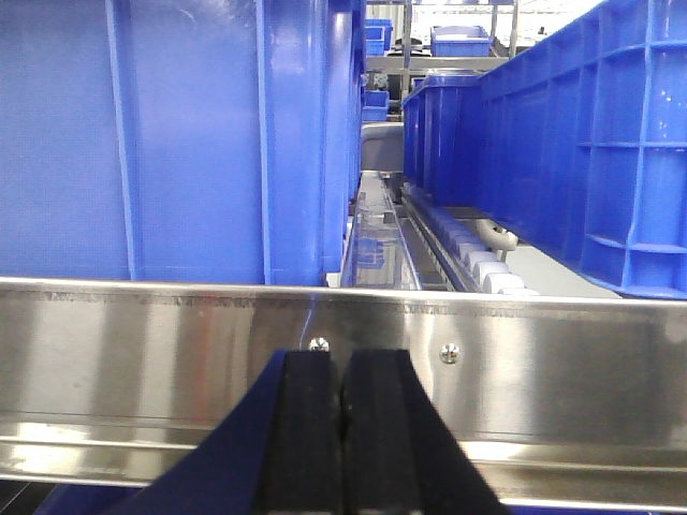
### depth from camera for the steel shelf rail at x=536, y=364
23.9 cm.

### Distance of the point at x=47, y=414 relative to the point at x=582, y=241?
31.0 cm.

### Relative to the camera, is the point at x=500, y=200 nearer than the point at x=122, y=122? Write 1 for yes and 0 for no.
0

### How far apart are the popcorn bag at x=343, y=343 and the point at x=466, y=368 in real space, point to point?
I don't see the popcorn bag anywhere in the frame.

